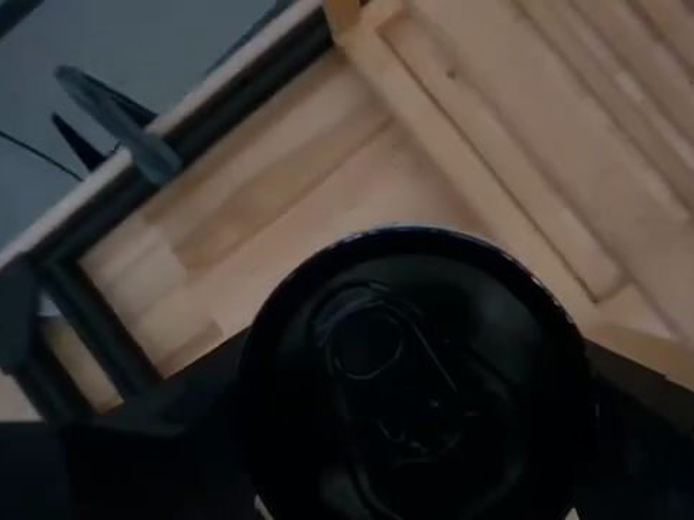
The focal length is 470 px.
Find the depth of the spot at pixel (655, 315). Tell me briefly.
It's 0.283 m away.
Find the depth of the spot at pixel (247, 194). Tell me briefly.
It's 0.324 m away.
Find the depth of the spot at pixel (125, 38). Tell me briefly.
It's 1.195 m away.
